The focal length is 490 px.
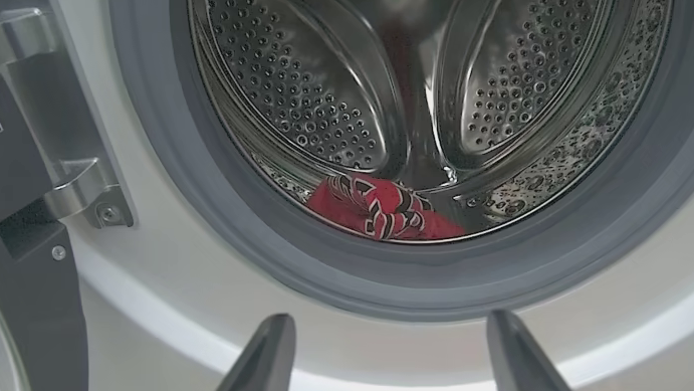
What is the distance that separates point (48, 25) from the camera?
0.783ft

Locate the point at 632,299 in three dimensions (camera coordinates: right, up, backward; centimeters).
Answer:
(19.1, -6.8, -30.8)

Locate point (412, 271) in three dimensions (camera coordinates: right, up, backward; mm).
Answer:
(44, -51, -322)

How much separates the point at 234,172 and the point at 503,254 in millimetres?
178

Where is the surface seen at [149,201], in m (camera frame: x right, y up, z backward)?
(-0.111, -0.004, -0.286)

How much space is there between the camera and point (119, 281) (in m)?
0.298

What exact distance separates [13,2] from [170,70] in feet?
0.227

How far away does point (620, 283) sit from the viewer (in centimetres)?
30.2

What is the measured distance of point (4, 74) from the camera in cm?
22.1

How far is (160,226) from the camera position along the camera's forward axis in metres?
0.293

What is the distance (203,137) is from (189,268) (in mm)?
84

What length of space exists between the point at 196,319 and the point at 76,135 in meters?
0.127

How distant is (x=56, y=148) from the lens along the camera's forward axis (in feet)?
0.857

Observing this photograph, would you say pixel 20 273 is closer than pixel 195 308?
Yes

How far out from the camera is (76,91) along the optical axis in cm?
25.1

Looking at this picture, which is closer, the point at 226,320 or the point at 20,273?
the point at 20,273

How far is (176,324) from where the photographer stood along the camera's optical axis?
0.310 metres

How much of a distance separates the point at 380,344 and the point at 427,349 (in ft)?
0.112

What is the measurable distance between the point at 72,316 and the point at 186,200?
85 mm

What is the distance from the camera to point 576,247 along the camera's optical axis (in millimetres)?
298
